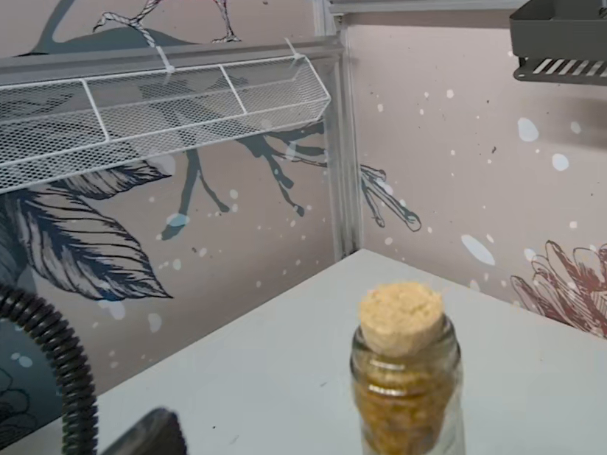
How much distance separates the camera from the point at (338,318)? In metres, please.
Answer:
0.737
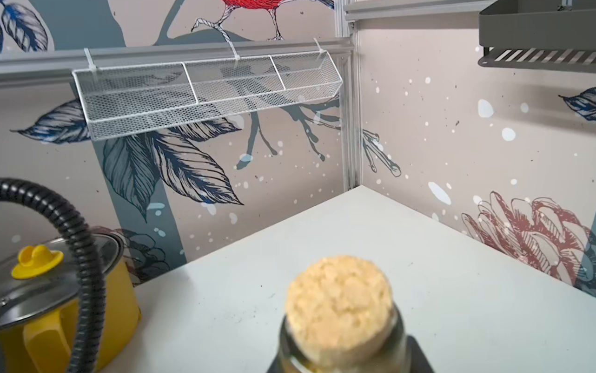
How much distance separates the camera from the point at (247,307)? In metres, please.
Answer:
0.527
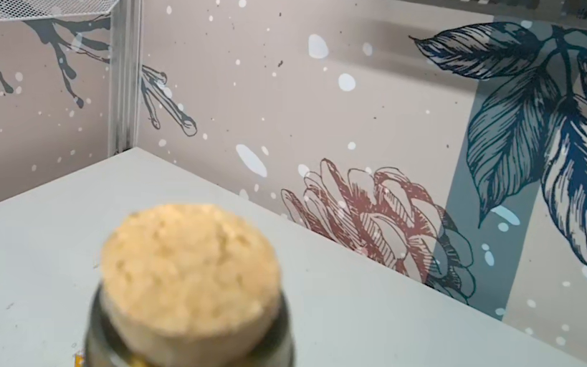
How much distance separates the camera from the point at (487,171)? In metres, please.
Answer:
0.640
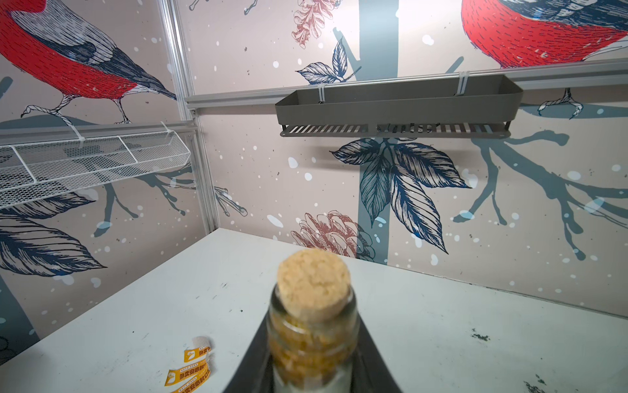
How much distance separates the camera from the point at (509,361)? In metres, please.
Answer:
0.360
